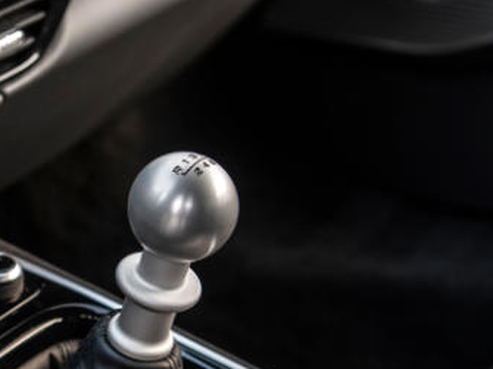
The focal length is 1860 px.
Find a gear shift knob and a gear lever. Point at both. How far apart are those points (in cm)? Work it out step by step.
Gear shift knob: pixel (169, 246), depth ≈ 76.2 cm
Gear lever: pixel (140, 337), depth ≈ 80.6 cm
Offset across the image ≈ 3.9 cm
Depth offset = 80.6 - 76.2 = 4.4 cm
Straight-line distance = √(offset across the image² + depth offset²) = √(3.9² + 4.4²) = 5.9 cm
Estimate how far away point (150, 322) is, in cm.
80.3
